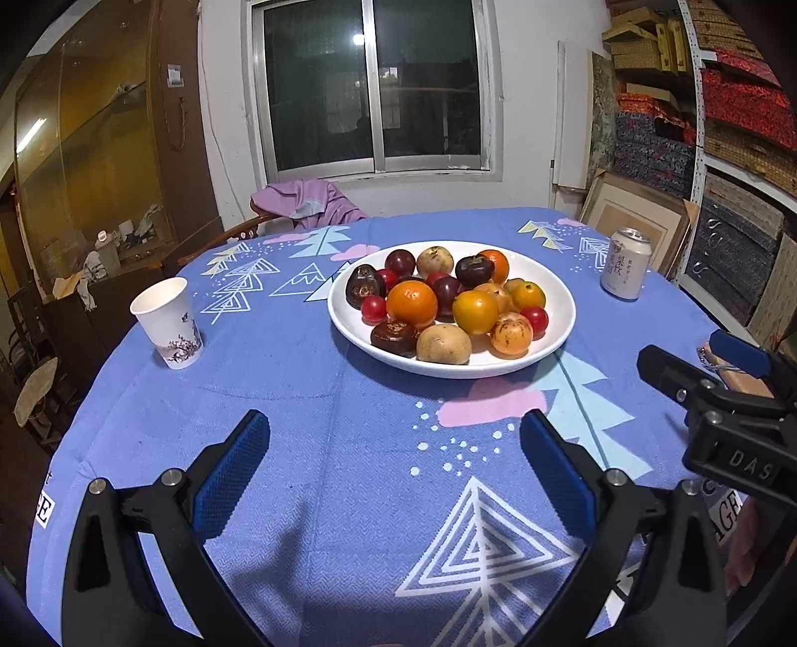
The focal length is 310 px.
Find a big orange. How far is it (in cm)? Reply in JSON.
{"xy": [411, 302], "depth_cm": 26.7}
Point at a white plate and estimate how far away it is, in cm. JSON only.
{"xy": [560, 306], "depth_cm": 28.7}
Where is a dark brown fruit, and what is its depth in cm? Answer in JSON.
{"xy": [474, 270], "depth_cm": 29.0}
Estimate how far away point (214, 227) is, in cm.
118.0
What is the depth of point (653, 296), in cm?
33.4
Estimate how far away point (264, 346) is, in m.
0.304
